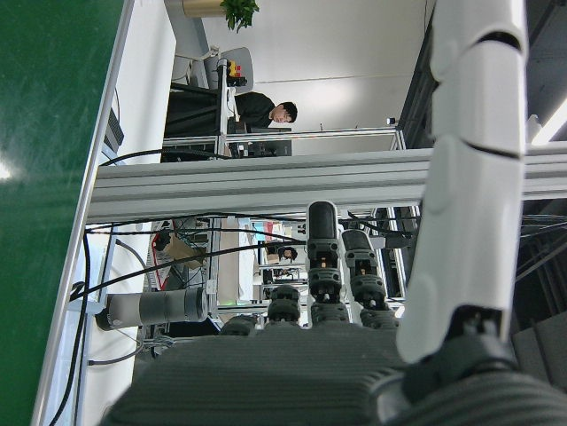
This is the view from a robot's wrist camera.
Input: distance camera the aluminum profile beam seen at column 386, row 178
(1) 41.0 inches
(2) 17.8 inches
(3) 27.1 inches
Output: 2
